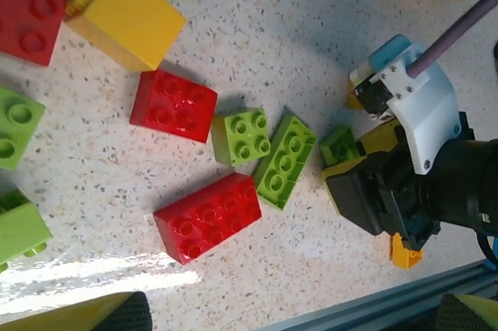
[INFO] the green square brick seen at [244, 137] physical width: 1.4 inches.
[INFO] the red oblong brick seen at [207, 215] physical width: 1.4 inches.
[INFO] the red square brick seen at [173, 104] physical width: 1.2 inches.
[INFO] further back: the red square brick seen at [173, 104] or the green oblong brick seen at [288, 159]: The green oblong brick.
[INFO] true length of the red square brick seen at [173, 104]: 1.7 inches.
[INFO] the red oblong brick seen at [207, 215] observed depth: 9.1 inches.
